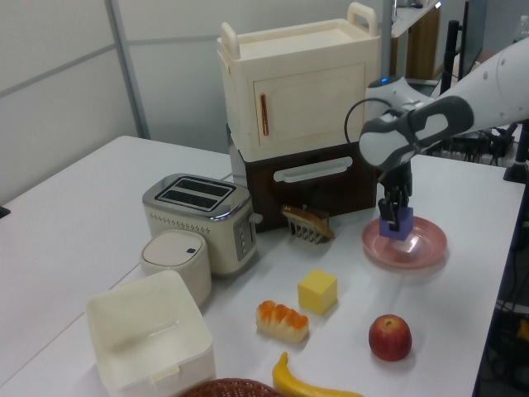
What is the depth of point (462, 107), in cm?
75.6
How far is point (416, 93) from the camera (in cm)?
96.8
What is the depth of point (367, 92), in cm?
101.0
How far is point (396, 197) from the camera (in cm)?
112.0
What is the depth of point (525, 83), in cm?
67.5
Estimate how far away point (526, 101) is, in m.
0.690
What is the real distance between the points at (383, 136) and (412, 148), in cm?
5.8
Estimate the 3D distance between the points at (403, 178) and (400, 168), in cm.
2.7
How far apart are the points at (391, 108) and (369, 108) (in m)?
0.045
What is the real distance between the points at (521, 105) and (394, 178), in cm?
40.2
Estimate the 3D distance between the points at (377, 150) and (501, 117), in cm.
22.7
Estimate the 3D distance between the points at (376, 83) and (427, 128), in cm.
22.1
